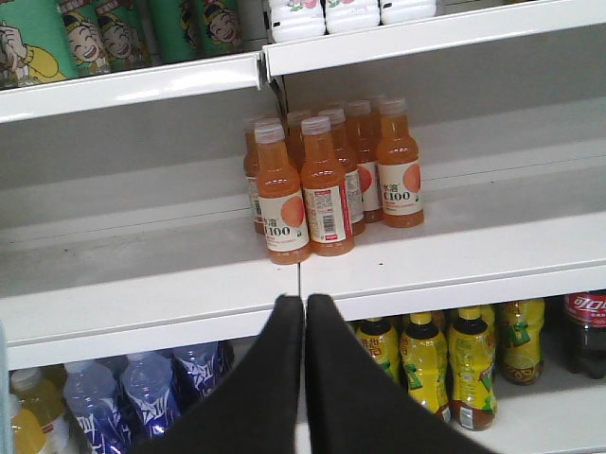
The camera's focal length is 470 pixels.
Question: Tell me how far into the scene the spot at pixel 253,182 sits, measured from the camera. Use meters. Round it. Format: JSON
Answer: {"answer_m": 0.76}

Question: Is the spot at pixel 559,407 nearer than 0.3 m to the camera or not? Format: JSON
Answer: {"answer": false}

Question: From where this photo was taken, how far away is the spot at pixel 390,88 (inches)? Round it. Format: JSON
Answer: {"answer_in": 33}

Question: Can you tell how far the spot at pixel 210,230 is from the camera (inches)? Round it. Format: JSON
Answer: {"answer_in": 34}

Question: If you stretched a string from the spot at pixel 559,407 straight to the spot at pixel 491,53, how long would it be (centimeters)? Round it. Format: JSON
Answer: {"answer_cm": 58}

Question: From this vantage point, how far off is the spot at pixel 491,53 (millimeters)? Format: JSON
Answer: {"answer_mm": 804}

